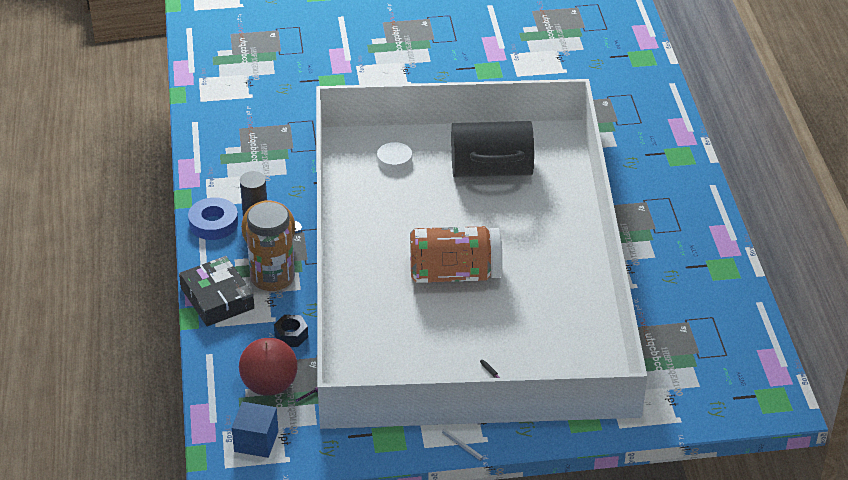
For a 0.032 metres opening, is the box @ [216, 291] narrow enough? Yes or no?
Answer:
No
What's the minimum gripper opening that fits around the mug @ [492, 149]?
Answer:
The mug @ [492, 149] measures 0.07 metres across.
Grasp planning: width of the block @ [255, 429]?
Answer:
The block @ [255, 429] has a width of 0.06 metres.
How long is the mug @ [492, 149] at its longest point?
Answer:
Tip to tip, the mug @ [492, 149] measures about 0.12 metres.
